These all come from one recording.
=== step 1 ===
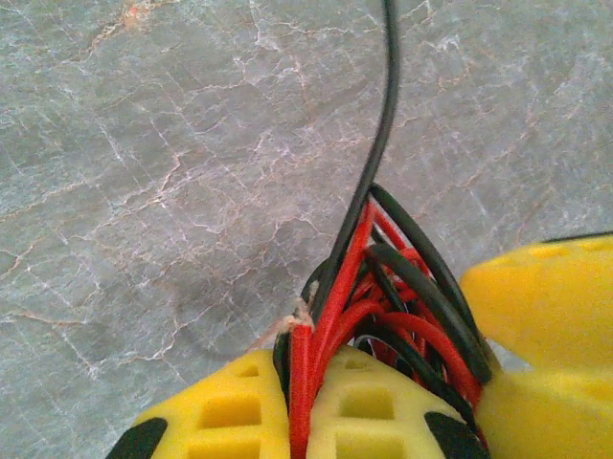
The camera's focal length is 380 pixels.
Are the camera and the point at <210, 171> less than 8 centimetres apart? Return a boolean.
False
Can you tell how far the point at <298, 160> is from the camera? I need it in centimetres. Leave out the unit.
20.6
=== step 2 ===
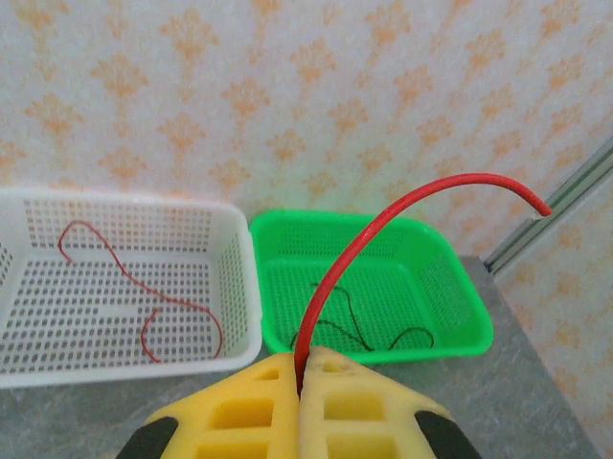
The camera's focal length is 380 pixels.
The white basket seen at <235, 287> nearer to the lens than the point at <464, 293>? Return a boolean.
True
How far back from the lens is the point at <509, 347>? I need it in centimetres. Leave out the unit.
69.8
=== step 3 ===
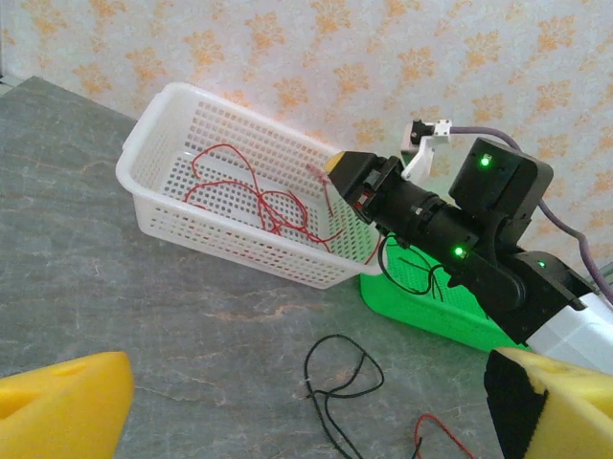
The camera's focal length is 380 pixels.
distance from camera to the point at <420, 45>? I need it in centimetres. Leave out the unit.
53.4
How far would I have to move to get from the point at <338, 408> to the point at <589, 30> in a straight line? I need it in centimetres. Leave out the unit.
60.2
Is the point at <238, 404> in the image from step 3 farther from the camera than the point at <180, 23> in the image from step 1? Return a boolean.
True
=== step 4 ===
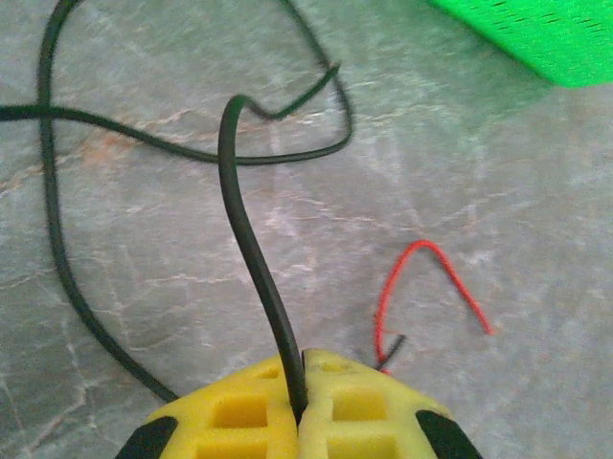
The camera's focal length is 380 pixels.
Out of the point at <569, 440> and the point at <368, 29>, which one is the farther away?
point at <569, 440>
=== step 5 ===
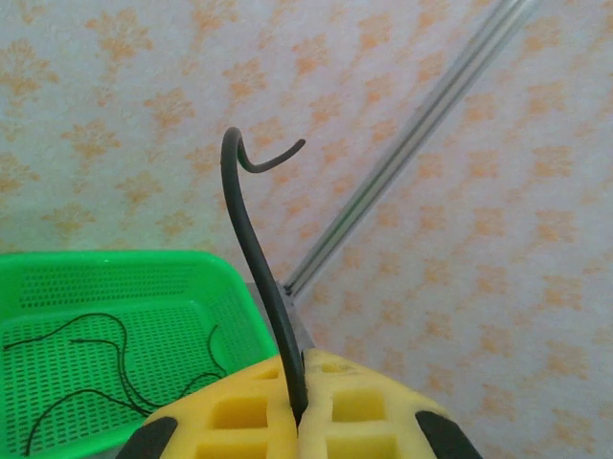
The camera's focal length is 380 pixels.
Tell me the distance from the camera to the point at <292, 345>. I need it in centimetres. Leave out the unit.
6.8
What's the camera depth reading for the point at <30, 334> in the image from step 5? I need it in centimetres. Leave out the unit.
50.5
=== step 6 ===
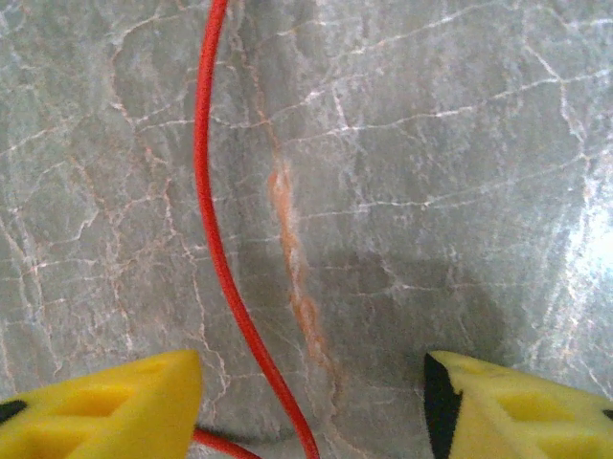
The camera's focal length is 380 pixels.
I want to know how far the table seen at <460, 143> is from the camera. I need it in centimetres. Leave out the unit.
8.2
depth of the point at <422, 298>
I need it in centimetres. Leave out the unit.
9.0
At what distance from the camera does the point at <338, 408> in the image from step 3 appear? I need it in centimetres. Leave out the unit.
44.4
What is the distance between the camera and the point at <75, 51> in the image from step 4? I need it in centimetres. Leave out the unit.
11.3
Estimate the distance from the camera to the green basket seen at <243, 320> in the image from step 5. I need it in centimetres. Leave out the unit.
62.3
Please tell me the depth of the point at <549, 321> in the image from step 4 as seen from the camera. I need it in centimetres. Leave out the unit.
27.1
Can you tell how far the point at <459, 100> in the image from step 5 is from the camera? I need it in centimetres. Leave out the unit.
63.1
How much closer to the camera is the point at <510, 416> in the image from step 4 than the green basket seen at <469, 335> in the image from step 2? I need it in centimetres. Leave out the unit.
36.7
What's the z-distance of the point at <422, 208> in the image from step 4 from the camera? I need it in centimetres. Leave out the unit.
20.0
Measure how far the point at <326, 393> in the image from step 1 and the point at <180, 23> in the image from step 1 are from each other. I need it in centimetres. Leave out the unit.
19.2
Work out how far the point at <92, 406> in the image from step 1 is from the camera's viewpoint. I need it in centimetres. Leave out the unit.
15.3
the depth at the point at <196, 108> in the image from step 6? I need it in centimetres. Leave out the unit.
9.0
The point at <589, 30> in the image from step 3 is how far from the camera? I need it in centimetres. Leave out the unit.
51.1
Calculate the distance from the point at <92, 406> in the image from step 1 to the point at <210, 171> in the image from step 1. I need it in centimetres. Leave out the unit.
11.4
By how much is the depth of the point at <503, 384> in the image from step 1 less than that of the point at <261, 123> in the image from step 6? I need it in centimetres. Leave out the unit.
3.1
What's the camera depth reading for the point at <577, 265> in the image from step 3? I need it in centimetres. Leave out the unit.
81.2
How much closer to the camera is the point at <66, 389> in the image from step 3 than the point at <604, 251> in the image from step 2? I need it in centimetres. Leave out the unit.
59.3
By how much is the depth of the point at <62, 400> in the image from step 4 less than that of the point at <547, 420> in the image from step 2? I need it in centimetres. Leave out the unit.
51.1
